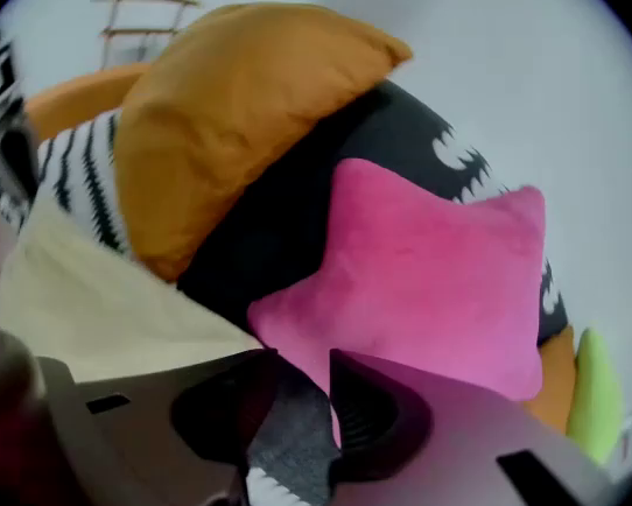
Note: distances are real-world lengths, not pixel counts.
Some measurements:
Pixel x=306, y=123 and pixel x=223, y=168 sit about 9.3 cm from each other.
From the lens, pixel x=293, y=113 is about 14.0 cm away.
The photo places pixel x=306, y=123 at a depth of 15.6 cm.
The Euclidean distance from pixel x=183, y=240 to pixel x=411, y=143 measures 29.3 cm.
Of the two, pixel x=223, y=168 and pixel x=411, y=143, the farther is pixel x=411, y=143.
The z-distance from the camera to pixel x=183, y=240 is 17.0 cm.
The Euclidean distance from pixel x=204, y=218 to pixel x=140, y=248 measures 9.8 cm.
